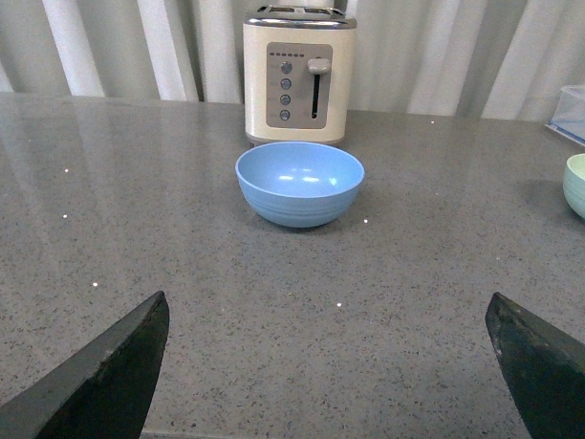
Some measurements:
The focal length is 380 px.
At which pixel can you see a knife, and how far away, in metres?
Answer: I can't answer that: there isn't a knife in the photo.
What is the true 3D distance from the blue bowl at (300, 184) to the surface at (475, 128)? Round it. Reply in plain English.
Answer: I'd say 0.46 m.
